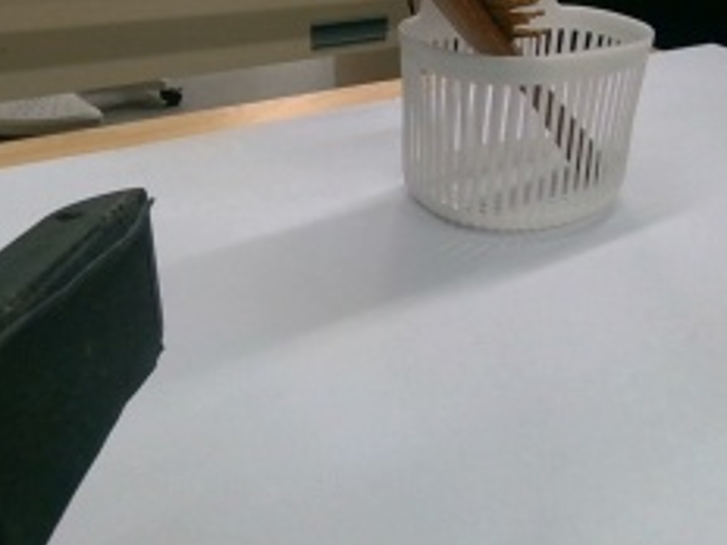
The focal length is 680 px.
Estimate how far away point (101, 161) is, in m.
0.406
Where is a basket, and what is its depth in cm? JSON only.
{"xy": [518, 120], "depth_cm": 31.4}
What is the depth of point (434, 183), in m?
0.348
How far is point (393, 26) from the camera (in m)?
1.726
